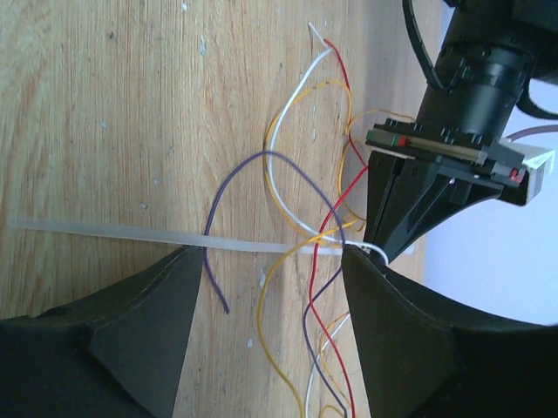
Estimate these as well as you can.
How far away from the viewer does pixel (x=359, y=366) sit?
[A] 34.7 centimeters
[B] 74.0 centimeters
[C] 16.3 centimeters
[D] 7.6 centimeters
[A]
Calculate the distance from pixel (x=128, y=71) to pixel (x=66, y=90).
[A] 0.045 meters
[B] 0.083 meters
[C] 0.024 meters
[C]
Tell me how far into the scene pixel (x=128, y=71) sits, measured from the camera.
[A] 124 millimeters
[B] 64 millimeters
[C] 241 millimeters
[A]
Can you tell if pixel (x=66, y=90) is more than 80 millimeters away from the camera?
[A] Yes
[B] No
[A]
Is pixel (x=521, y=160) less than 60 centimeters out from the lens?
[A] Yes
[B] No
[A]
